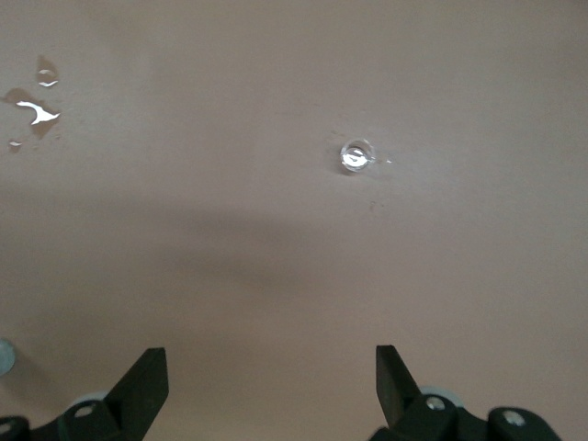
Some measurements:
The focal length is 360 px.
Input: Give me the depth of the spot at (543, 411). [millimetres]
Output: 589
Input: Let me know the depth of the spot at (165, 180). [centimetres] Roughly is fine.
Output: 61
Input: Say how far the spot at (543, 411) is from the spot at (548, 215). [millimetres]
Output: 328
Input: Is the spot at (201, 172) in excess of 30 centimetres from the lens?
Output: yes
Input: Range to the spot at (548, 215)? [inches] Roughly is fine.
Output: 22
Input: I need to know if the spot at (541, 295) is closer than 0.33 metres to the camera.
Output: no
